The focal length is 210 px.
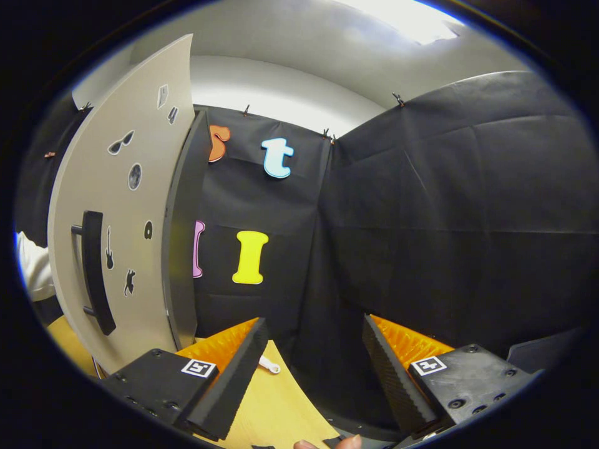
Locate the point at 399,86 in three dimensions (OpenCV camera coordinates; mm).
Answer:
(995, -1647, 1417)

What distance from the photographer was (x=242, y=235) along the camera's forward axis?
985 mm

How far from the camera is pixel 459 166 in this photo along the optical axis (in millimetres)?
452

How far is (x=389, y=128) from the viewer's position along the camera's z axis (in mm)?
748

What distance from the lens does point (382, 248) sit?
72.1 centimetres

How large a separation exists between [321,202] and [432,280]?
827 millimetres

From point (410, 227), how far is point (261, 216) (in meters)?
0.721

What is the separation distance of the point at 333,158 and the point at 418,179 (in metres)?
0.679

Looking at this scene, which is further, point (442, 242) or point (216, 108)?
point (216, 108)

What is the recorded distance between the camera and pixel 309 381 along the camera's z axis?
38.15 inches

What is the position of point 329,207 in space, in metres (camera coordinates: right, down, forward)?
(0.167, -0.111, 1.122)

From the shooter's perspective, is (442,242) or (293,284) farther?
(293,284)

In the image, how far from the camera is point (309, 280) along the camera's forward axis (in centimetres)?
115.6

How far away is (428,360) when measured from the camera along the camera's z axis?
0.194ft

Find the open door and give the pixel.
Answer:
[118,206]

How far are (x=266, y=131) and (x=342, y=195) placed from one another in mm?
605

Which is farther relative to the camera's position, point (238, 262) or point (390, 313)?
point (238, 262)

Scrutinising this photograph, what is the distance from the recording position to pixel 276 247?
108.7 centimetres
